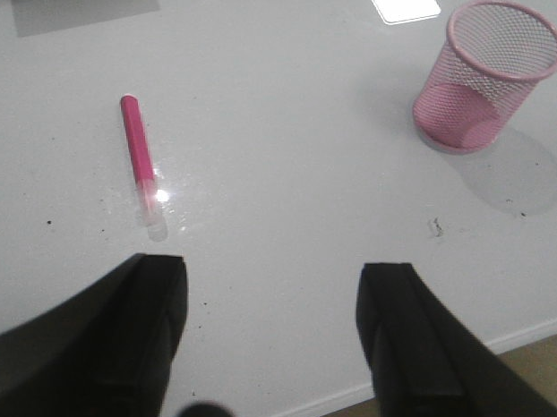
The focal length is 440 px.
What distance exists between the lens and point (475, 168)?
0.39m

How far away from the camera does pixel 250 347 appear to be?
31.6cm

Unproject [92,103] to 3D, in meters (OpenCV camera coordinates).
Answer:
(-0.176, -0.100, 0.414)

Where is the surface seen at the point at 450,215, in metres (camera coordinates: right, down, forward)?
(0.145, 0.005, 0.371)

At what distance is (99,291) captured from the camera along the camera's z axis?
0.09 metres

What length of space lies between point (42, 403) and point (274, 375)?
0.26 metres

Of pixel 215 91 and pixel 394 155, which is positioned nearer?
pixel 394 155

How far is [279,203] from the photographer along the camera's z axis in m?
0.37

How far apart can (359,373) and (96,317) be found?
261 millimetres

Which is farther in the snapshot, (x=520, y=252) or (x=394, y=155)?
(x=394, y=155)

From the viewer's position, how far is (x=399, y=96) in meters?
0.43

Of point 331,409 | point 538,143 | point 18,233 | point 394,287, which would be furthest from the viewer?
point 538,143

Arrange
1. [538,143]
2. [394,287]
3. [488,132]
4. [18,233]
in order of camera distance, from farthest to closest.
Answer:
[538,143], [488,132], [18,233], [394,287]

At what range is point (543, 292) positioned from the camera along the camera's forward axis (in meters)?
0.34

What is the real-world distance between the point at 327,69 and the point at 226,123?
122mm

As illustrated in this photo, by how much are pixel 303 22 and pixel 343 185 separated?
208mm

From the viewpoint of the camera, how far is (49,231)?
13.87 inches

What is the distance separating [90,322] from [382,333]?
0.185 ft

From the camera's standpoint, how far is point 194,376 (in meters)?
0.31

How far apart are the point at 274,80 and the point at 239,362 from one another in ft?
0.87

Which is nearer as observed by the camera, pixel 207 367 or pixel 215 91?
pixel 207 367

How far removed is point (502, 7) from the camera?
0.35m

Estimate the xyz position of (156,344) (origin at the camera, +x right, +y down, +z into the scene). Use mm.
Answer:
(-24, 26, 87)
